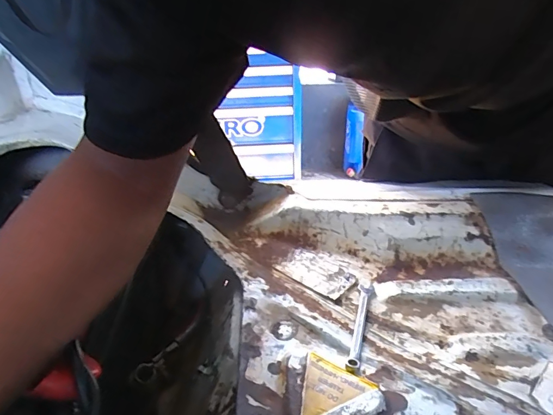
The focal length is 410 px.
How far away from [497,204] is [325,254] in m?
0.24

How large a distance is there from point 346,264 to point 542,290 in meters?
0.21

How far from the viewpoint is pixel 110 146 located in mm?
307

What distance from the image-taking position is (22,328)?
23.2 cm

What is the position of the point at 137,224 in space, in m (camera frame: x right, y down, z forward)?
(-0.107, 0.013, 0.317)

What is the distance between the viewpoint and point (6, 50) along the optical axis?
0.49 m

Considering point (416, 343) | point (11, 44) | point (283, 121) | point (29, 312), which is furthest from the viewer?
point (283, 121)

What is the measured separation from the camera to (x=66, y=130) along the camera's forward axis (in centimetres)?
48.0

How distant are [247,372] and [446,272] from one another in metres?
0.27

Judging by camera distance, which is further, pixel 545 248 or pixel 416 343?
pixel 545 248

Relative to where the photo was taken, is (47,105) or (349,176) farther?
(349,176)

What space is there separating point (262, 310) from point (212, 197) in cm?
20.9

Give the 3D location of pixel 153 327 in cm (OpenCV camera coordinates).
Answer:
(-18.2, 17.6, 60.6)

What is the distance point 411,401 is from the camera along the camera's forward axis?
32.6cm

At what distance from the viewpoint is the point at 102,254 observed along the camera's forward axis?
0.930 feet

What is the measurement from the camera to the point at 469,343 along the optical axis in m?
0.39

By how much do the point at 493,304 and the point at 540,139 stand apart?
26.6 centimetres

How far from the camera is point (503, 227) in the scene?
0.51 m

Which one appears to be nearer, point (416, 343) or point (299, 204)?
point (416, 343)

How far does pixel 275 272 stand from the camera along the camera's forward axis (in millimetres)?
488

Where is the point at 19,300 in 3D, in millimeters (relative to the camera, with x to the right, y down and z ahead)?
(-149, 54, 239)

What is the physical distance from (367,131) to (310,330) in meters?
0.34

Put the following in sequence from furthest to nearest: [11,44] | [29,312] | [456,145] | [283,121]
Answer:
[283,121]
[456,145]
[11,44]
[29,312]
